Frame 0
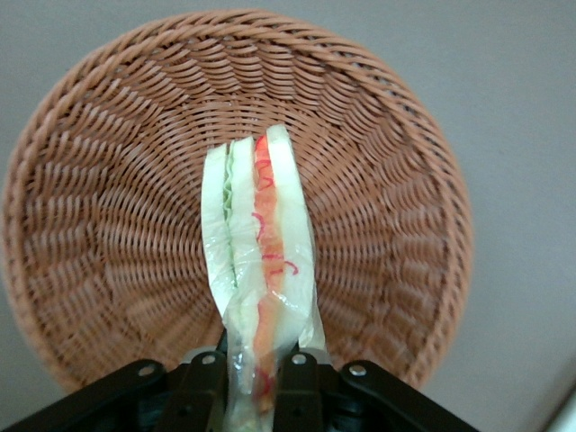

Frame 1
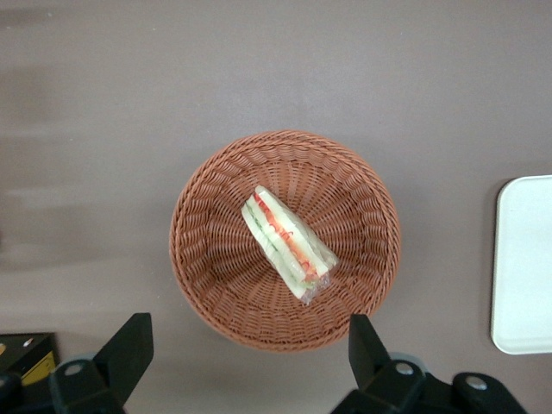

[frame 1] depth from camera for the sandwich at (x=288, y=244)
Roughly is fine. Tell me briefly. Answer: About 380 millimetres from the camera.
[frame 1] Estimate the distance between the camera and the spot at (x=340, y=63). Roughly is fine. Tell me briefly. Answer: About 433 millimetres.
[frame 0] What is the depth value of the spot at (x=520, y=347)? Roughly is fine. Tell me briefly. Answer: Looks like 284 millimetres.
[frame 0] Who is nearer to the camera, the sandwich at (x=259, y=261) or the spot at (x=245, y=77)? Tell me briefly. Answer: Looks like the sandwich at (x=259, y=261).
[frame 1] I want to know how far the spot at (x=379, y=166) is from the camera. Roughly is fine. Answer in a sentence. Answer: It's roughly 457 millimetres from the lens.
